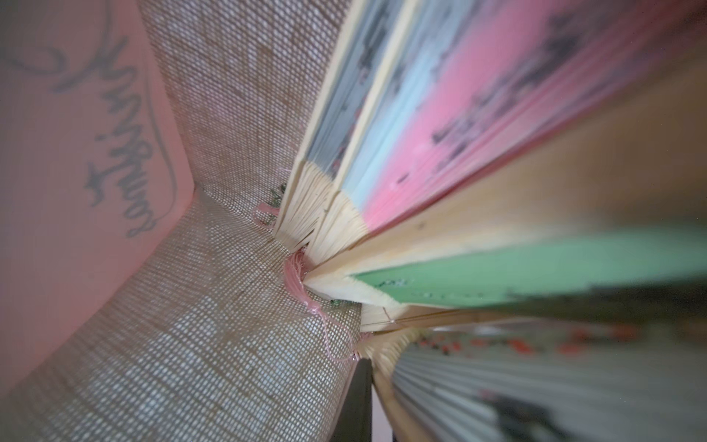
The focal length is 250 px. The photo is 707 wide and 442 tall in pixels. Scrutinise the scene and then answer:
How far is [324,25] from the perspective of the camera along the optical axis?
6.6 cm

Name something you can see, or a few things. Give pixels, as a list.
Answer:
- jute [192, 344]
- grey-printed folding fan [497, 383]

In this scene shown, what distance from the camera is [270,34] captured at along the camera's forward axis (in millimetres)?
73

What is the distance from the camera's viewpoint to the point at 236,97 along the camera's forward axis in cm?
9.3

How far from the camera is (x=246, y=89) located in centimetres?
9.0

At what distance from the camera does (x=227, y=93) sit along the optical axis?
0.306 feet

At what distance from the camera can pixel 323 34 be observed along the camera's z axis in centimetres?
6.8

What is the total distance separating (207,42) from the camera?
82 millimetres

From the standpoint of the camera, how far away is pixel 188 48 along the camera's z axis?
3.34 inches

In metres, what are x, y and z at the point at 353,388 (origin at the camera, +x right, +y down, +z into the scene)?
(-0.002, 0.046, 0.075)
